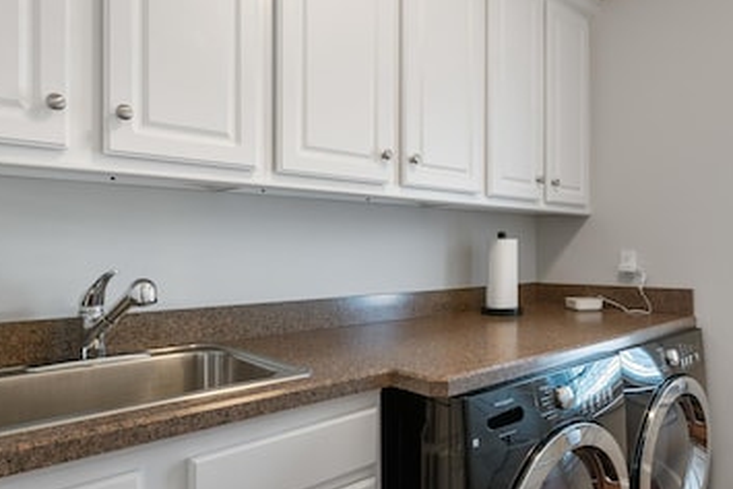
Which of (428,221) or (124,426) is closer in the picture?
(124,426)

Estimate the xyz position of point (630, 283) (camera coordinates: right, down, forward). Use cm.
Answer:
(117, 17, 226)

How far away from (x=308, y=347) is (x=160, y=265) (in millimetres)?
471

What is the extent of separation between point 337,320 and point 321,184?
0.59 meters

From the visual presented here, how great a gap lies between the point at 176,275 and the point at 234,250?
7.4 inches

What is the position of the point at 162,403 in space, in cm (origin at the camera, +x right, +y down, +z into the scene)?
(-35, 28, 102)

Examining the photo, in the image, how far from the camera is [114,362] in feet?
4.75

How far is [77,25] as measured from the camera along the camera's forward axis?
1.21 meters

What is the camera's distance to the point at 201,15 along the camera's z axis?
1.34 meters

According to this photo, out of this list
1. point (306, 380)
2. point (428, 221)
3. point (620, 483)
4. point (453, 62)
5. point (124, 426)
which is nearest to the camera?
point (124, 426)

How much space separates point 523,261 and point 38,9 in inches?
82.1

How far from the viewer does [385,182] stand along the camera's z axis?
1671 mm

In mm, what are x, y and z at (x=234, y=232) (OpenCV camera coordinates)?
(-391, -36, 1770)

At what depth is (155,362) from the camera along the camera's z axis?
1.52m

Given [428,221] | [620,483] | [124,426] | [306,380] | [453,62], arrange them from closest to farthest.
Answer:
[124,426], [306,380], [620,483], [453,62], [428,221]

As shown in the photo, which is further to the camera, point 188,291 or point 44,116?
point 188,291

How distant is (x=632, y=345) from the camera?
1.63 m

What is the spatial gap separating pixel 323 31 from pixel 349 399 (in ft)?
3.19

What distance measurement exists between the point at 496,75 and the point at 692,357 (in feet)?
4.19

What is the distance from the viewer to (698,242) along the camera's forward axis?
79.8 inches

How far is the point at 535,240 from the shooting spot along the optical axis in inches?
105

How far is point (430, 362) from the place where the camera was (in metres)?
1.29
